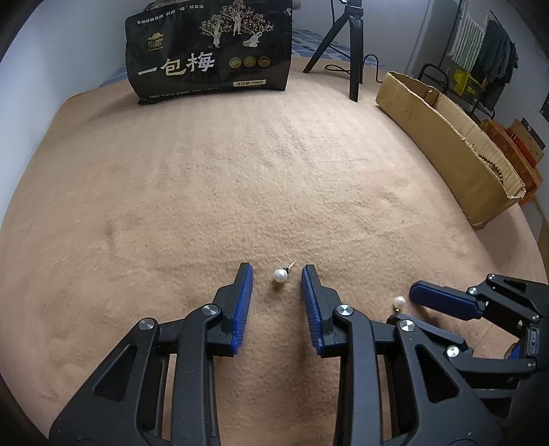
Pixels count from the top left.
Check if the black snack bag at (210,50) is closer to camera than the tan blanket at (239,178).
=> no
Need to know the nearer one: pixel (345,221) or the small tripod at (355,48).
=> Pretty sure it's pixel (345,221).
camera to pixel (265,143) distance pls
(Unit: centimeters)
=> The camera is 19cm from pixel (265,143).
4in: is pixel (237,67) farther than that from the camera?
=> yes
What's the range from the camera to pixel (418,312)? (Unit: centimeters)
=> The depth is 11cm.
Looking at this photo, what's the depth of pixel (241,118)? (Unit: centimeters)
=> 22cm from the camera.
